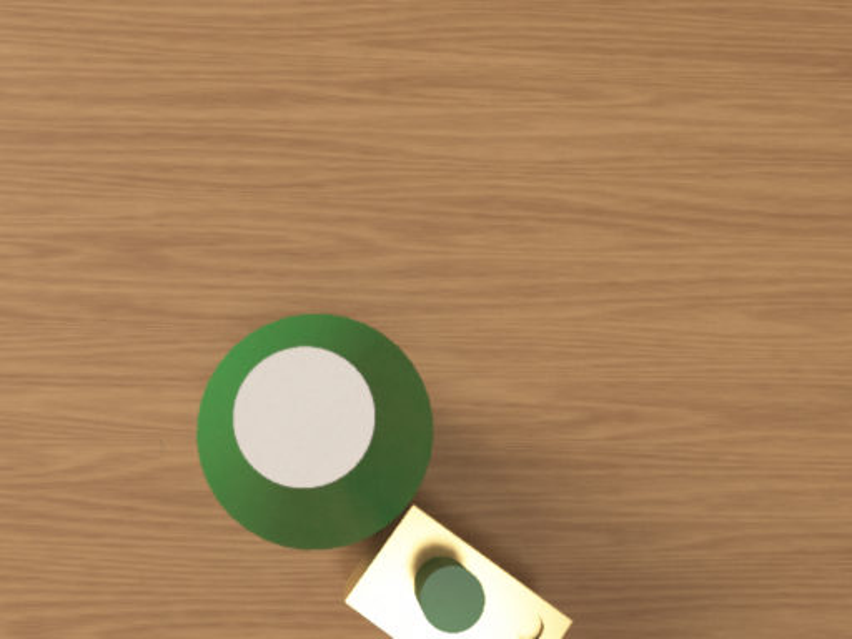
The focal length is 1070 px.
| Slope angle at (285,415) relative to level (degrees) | 0 |
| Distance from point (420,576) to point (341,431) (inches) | 4.9 |
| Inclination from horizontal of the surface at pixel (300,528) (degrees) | 65 |
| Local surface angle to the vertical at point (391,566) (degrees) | 90 |
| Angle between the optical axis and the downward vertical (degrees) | 9 |
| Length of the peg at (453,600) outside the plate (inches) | 1.6 |
